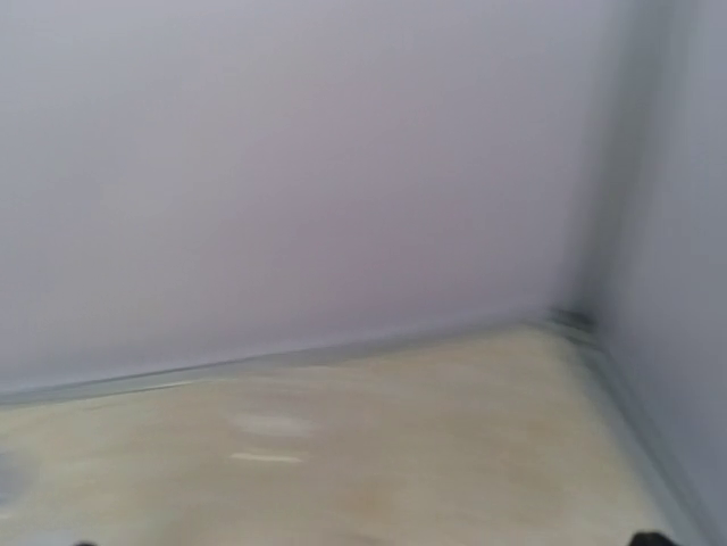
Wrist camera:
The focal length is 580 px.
Now find how far the spot at pixel [483, 479] is from the spot at pixel [232, 123]. [cm] No need to be exact.

About 36 centimeters.

What's the z-distance of the spot at pixel [232, 123] from the camera? [cm] No need to be exact.

About 47 centimeters.

The spot at pixel [55, 65]: more than 20 centimeters from the lens or not? (Y/N)

Y.

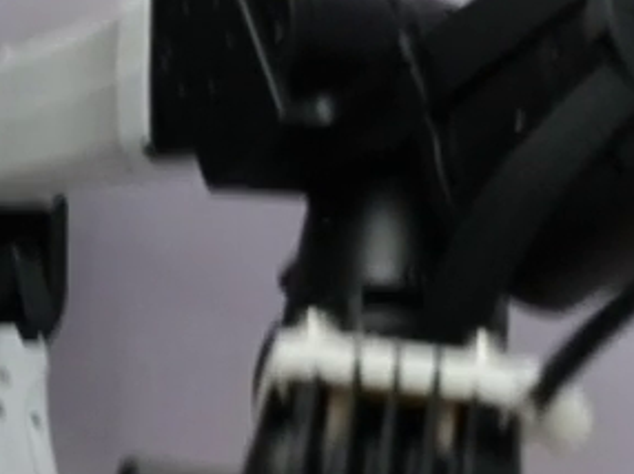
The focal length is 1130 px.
Now find how far the spot at pixel [493, 446] is from the spot at pixel [557, 107]. [cm] No need to be exact.

About 9 centimeters.

What's the z-distance of the spot at pixel [557, 107] from the camera? [cm] No need to be exact.

About 22 centimeters.

The spot at pixel [202, 209]: more than 120 centimeters from the lens or not? (Y/N)

N.

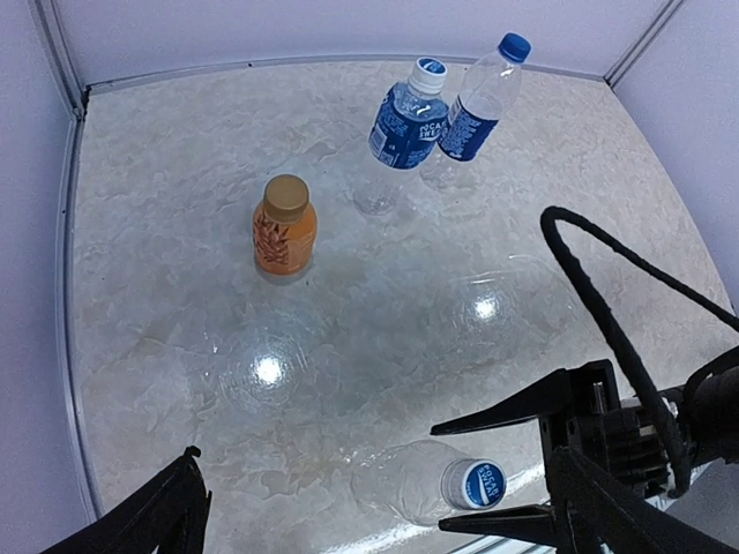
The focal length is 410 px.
Now find how far the spot at pixel [110, 351] is from the spot at pixel [621, 446]. [cm] No need to be exact.

About 44 centimeters.

What's the z-distance of the spot at pixel [621, 446] from the camera? [cm] No need to be exact.

About 16 centimeters.

The spot at pixel [430, 311]: more than 30 centimeters from the lens or not? (Y/N)

Y.

